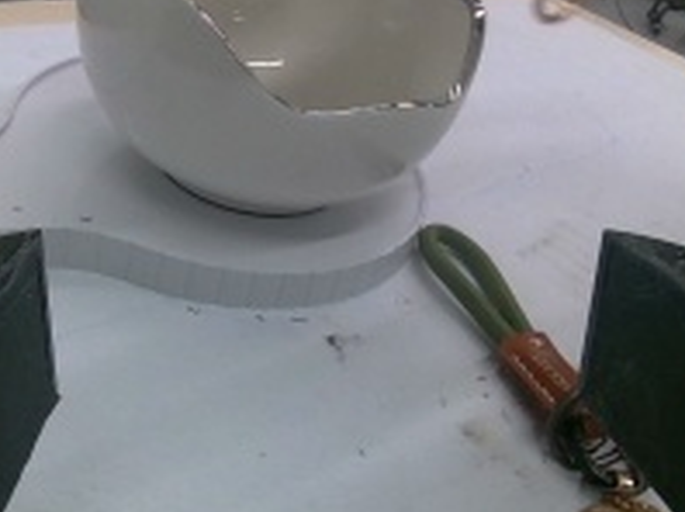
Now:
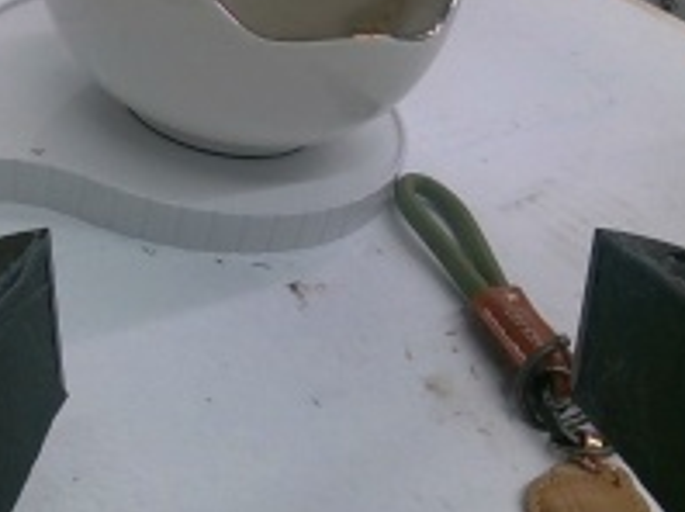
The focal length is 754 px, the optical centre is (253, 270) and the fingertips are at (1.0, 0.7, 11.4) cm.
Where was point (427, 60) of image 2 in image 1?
[447, 121]
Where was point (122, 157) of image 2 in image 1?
[164, 221]
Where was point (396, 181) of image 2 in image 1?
[419, 232]
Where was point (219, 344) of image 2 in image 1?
[267, 398]
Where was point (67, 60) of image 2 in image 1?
[106, 127]
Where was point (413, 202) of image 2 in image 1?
[436, 251]
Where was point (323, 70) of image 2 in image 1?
[349, 133]
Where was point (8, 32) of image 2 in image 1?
[48, 101]
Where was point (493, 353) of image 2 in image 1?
[524, 398]
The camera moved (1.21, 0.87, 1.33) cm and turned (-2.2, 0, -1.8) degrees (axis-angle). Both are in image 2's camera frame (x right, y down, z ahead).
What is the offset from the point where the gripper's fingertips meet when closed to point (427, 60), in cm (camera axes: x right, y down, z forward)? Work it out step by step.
Match in image 1: (447, 121)
Lens distortion: small
Corrected for the turn = (447, 121) rotated by (2.2, 0, 1.8) degrees = (454, 97)
Disparity in y = 97 − 60 = 37 px
Pixels from centre = 97 − 270 = -173 px
Depth = (focal length × move down − pixels from centre × move ahead) ÷ disparity = (754 × 0.87 − (-173) × 1.33) ÷ 37 = (655.98 − (-230.09)) ÷ 37 = 886.07 ÷ 37 = 23.9 cm
Right of the camera = (x − centre x) × depth ÷ focal length = (427 − 253) × 23.9 ÷ 754 = 5.5 cm
Down from the camera = (y − centre y) × depth ÷ focal length = (60 − 270) × 23.9 ÷ 754 = -6.7 cm
From the fingertips = (right, down, depth) − fingertips = (5.5, -6.7, 23.9) − (1.0, 0.7, 11.4) = (4.5, -7.4, 12.5) cm
Between the fingers? no
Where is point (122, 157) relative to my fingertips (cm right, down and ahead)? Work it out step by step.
Match in image 1: (164, 221)
Lens distortion: small
Corrected for the turn = (164, 221) rotated by (2.2, 0, 1.8) degrees = (166, 189)
Disparity in x = 166 − 122 = 44 px
Pixels from centre = 166 − 253 = -87 px
Depth = (focal length × move right − pixels from centre × move ahead) ÷ disparity = (754 × 1.21 − (-87) × 1.33) ÷ 44 = (912.34 − (-115.71)) ÷ 44 = 1028.05 ÷ 44 = 23.4 cm
Right of the camera = (x − centre x) × depth ÷ focal length = (122 − 253) × 23.4 ÷ 754 = -4.1 cm
Down from the camera = (y − centre y) × depth ÷ focal length = (157 − 270) × 23.4 ÷ 754 = -3.5 cm
From the fingertips = (right, down, depth) − fingertips = (-4.1, -3.5, 23.4) − (1.0, 0.7, 11.4) = (-5.1, -4.2, 12.0) cm
Between the fingers? no
